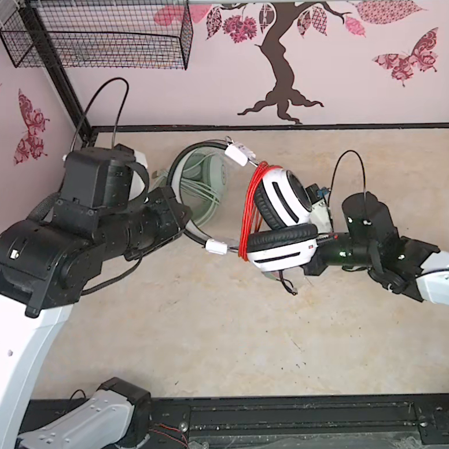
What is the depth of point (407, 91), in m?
1.191
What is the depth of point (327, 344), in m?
0.850
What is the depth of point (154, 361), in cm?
83.1
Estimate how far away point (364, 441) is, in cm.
74.3
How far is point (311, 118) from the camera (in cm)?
125.2
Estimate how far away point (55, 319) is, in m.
0.387
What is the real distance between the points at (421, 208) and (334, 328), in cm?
38.9
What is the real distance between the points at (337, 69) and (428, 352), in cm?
72.0
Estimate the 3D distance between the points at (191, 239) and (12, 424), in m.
0.282
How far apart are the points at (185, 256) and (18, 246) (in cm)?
61.3
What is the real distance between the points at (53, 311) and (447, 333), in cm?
77.5
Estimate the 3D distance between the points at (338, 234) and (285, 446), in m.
0.391
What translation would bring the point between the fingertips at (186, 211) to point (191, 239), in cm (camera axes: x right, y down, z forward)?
1.4, 3.7, -3.6
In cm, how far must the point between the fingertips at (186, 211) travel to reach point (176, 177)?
6.0
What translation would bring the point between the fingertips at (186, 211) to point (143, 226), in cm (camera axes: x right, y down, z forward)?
-2.7, 0.4, -13.1
